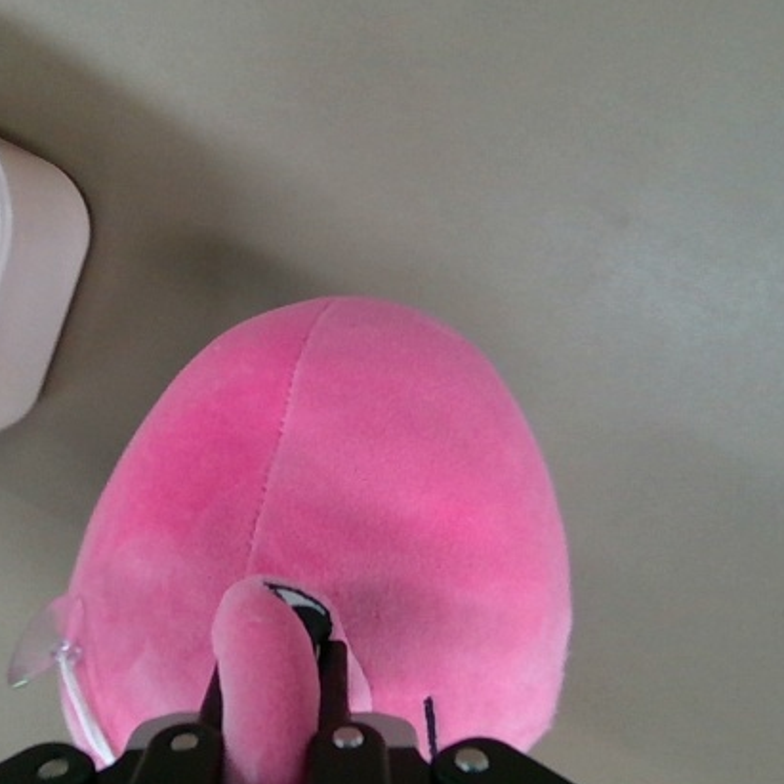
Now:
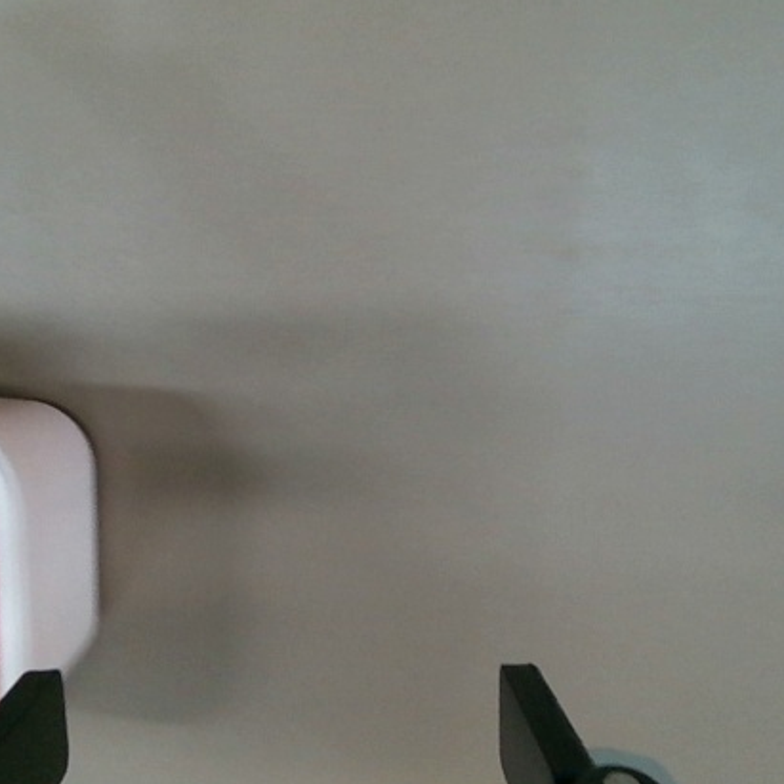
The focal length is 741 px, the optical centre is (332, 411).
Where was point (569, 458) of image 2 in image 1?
[540, 414]
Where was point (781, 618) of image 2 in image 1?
[666, 630]
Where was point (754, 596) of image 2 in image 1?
[652, 601]
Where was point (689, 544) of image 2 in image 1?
[615, 534]
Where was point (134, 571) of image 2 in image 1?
[91, 367]
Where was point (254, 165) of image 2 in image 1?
[358, 11]
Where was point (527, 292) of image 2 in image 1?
[567, 242]
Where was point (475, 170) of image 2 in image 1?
[568, 103]
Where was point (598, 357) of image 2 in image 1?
[606, 329]
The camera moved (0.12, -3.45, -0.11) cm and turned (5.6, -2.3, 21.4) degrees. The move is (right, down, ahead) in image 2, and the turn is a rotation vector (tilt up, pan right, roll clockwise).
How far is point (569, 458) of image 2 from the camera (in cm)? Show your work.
Same point in image 1: (540, 414)
Lens distortion: small
Without the rotation = (540, 414) rotated by (-5.6, 2.3, -21.4) degrees = (572, 403)
Disparity in y = 403 - 458 = -55 px
Pixels from centre = 403 - 411 = -8 px
Depth = (focal length * move down - pixels from centre * move ahead) / disparity = (741 * (-3.45) - (-8) * (-0.11)) / (-55) = (-2556.45 - 0.88) / (-55) = -2557.33 / (-55) = 46.5 cm
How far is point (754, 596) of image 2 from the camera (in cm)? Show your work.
Same point in image 1: (652, 601)
Lens distortion: small
Without the rotation = (652, 601) rotated by (-5.6, 2.3, -21.4) degrees = (758, 540)
Disparity in y = 540 - 596 = -56 px
Pixels from centre = 540 - 411 = 129 px
Depth = (focal length * move down - pixels from centre * move ahead) / disparity = (741 * (-3.45) - 129 * (-0.11)) / (-56) = (-2556.45 - (-14.19)) / (-56) = -2542.26 / (-56) = 45.4 cm
